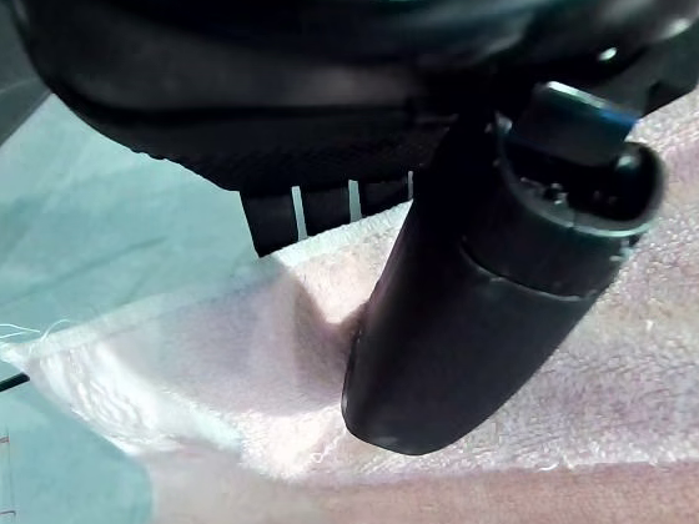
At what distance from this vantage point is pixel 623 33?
0.150 feet

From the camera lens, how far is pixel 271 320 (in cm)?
10.0

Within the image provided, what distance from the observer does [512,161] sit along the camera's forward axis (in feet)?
0.16

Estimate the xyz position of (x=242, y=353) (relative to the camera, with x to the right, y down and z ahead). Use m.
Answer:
(-0.030, 0.026, 0.108)

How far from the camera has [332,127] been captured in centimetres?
6.2

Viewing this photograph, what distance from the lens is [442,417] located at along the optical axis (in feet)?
0.23

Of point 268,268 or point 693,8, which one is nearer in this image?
point 693,8

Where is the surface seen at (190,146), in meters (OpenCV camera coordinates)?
(-0.026, -0.018, 0.065)

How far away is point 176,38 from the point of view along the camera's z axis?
1.91 inches

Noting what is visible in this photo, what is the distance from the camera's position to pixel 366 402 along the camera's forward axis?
7.8 centimetres

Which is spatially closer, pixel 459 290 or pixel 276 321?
pixel 459 290

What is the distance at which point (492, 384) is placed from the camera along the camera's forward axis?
6.3 cm

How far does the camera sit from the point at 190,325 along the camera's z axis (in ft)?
0.34

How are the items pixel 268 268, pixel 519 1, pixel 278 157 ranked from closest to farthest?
pixel 519 1, pixel 278 157, pixel 268 268

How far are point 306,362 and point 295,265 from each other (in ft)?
0.09

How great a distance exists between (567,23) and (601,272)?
3.0 cm

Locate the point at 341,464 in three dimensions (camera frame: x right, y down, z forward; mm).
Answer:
(-3, 65, 118)

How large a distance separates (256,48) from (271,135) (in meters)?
0.02

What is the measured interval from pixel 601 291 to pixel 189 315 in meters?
0.09

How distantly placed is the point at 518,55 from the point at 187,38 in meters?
0.04

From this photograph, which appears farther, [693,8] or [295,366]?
[295,366]

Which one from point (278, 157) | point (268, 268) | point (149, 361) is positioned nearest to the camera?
point (278, 157)

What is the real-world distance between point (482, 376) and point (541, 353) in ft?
0.03
